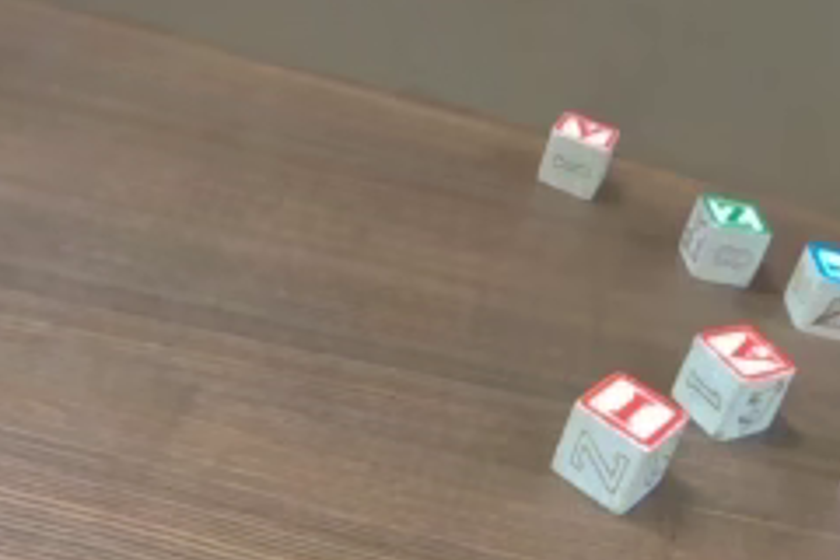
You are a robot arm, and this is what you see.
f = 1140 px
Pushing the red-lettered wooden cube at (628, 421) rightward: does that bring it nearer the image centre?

no

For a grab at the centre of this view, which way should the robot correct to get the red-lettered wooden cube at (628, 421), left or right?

right

